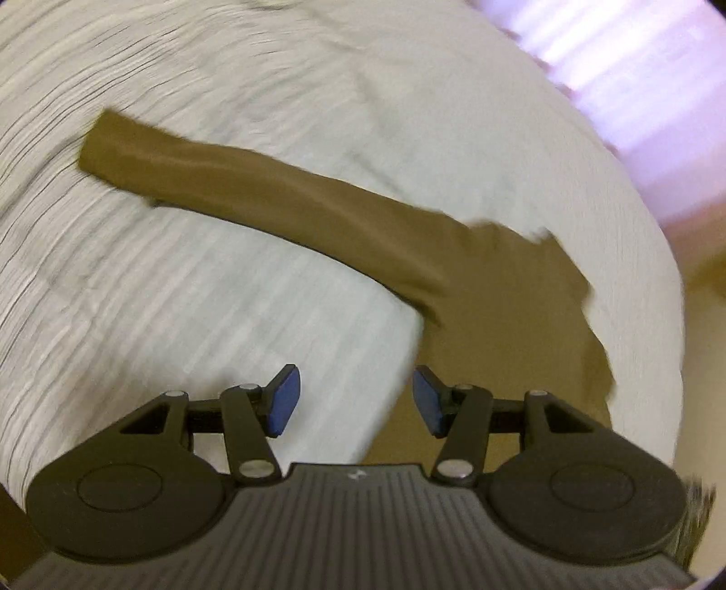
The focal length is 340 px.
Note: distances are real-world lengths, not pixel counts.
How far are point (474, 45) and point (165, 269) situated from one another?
0.805m

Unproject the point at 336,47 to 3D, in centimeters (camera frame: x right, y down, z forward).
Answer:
(-3.1, -36.6, 39.5)

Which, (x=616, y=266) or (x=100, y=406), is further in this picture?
(x=616, y=266)

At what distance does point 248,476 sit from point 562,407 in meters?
0.085

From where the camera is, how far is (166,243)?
9.64 inches

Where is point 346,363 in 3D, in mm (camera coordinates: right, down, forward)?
(-9, 54, 290)

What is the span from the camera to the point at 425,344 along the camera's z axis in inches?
13.22

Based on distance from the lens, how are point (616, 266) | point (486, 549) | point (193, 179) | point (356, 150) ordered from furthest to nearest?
point (616, 266), point (356, 150), point (193, 179), point (486, 549)

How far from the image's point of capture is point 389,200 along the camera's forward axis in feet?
1.180

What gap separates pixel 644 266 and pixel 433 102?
81.2cm

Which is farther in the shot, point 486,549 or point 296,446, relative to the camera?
point 296,446

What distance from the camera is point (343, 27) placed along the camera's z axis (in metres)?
0.415

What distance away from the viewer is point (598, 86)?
104.4 centimetres

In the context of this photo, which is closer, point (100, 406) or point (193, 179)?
point (100, 406)

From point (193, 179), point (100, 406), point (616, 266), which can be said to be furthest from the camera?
point (616, 266)

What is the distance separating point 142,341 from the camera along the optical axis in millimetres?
219

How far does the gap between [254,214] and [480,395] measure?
245 millimetres

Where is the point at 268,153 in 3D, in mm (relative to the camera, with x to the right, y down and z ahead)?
(-88, -146, 310)

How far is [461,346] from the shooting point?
0.356 m

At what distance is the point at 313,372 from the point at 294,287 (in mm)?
72

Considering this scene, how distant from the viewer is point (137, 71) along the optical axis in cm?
23.2

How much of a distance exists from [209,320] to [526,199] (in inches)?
19.40

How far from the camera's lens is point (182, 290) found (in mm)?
241
